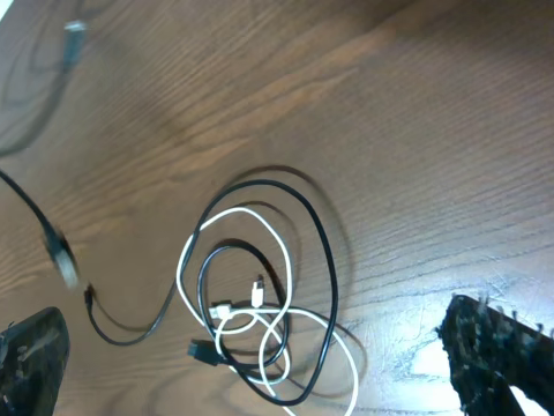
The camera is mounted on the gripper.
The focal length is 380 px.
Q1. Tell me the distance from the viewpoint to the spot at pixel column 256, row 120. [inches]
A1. I'd say 13.1 in.

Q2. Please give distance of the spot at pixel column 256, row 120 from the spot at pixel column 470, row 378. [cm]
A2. 27.6 cm

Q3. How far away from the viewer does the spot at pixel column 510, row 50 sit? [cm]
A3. Roughly 24.9 cm.

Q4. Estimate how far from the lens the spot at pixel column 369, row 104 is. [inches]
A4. The camera is 11.4 in from the spot at pixel column 369, row 104.

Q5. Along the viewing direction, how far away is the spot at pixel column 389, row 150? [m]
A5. Close to 0.286 m.

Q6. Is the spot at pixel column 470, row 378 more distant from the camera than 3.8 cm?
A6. Yes

